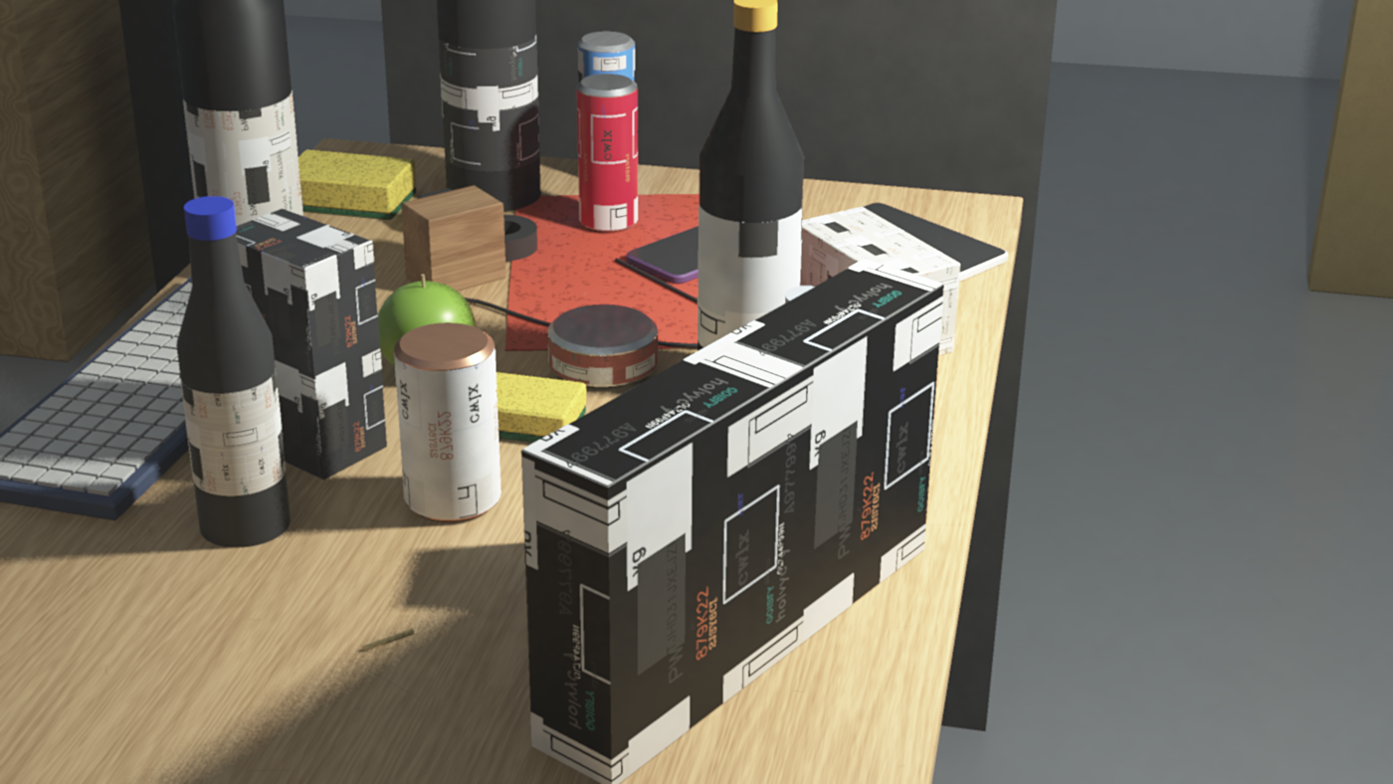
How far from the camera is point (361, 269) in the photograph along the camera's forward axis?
134.5 centimetres

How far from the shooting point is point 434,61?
214.8 centimetres

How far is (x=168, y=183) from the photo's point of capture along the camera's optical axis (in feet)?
10.61

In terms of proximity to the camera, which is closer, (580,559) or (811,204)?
(580,559)

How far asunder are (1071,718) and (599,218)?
103.2cm

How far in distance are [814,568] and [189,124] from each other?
28.43 inches

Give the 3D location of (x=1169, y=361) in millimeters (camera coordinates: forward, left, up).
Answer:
(3297, -792, 51)

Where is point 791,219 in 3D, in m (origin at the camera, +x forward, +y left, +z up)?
(1.423, -0.069, 0.125)

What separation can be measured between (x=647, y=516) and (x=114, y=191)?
100.01 inches

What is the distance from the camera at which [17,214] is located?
10.299 feet

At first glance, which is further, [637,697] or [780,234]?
[780,234]

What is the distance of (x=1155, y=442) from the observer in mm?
3052

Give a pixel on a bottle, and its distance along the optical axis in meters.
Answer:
(748, 189), 1.399 meters

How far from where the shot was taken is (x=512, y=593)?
125.6 centimetres

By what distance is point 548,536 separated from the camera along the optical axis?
1.04m

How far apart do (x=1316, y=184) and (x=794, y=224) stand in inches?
112.62

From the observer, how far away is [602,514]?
1.00 m
